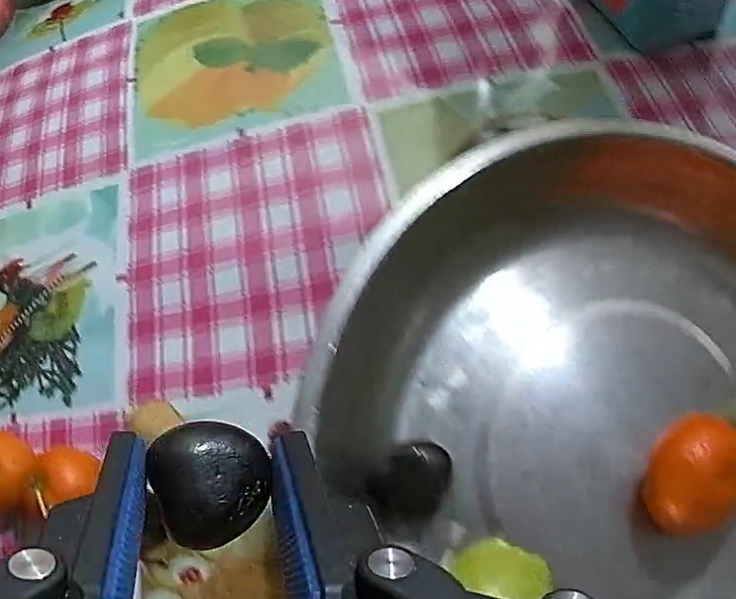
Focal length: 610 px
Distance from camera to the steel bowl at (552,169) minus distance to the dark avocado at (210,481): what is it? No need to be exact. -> 113mm.
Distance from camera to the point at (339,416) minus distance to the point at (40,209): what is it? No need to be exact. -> -85mm.
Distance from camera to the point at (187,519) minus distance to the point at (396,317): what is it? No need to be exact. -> -108mm.
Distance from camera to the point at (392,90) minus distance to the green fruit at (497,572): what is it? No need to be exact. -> 113mm.
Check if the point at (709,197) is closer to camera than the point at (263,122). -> Yes.
